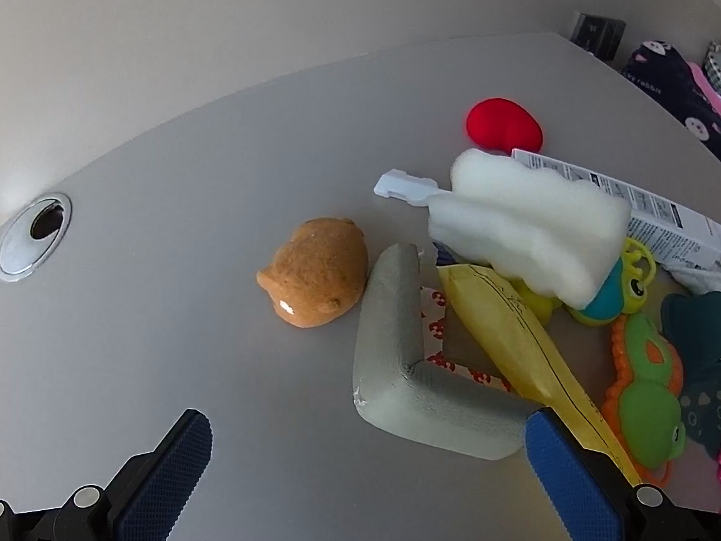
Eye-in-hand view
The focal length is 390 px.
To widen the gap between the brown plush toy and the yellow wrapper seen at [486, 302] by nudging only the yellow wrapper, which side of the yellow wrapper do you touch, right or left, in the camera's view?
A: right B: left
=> B
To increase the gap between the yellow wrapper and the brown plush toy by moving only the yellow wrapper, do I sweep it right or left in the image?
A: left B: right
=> B
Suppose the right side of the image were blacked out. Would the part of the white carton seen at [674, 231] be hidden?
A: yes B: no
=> A
